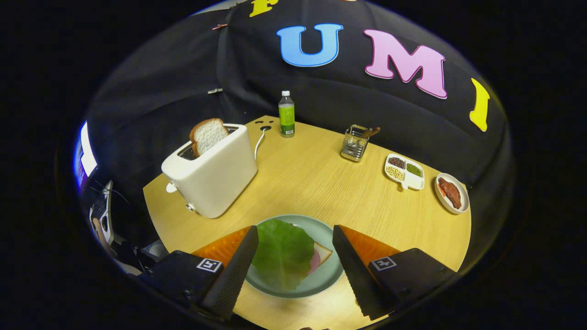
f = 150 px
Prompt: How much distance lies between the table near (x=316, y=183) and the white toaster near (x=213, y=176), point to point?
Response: About 10 inches.

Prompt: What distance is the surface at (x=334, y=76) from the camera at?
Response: About 20 inches.

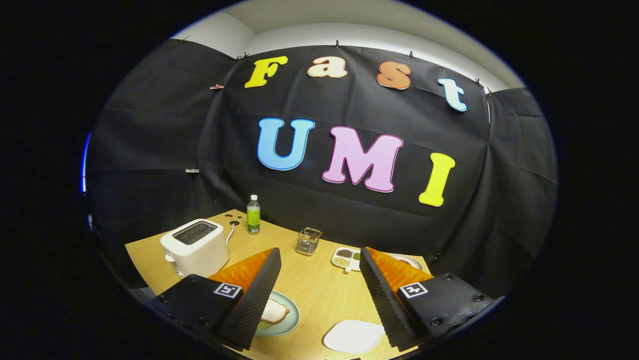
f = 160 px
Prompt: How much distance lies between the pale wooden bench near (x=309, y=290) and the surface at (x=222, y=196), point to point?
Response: About 35 inches.

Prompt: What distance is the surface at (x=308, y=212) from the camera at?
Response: About 33 inches.

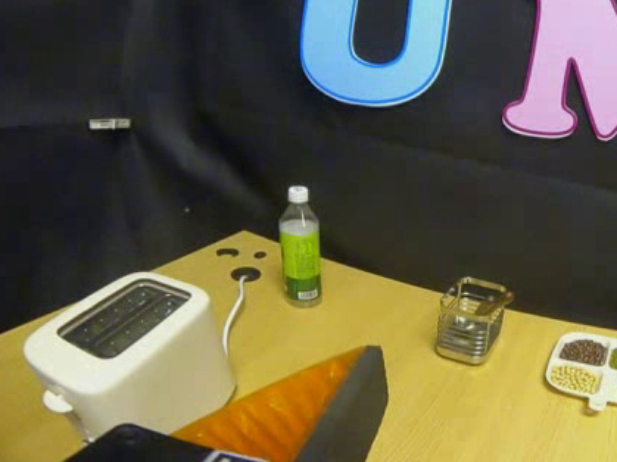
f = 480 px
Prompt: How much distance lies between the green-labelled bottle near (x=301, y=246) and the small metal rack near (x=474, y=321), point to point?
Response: About 11 inches.

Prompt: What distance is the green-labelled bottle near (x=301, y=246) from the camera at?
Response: About 29 inches.

